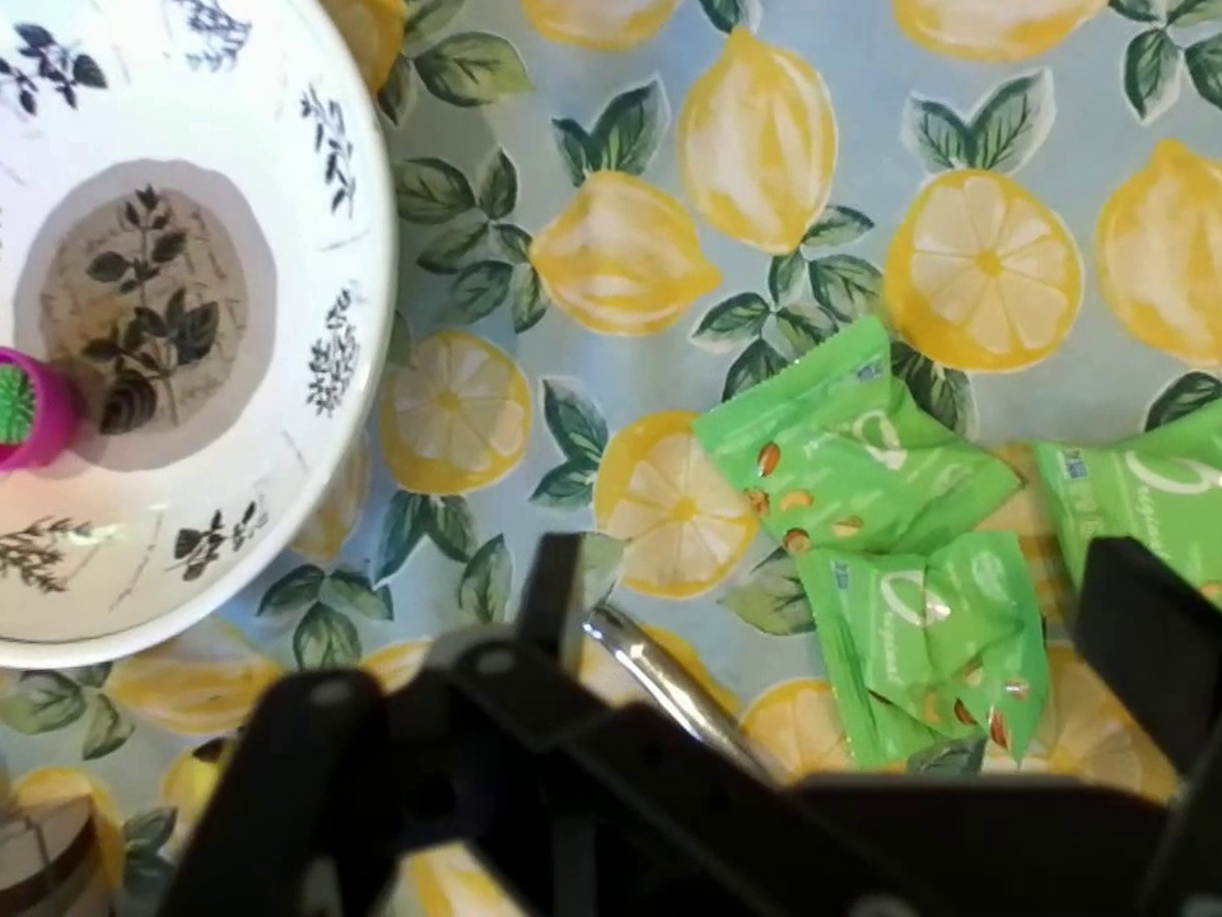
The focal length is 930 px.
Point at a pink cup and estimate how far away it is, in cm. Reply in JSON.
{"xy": [55, 418], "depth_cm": 44.3}
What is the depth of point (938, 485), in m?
0.355
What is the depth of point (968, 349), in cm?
36.8
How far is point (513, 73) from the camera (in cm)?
42.5
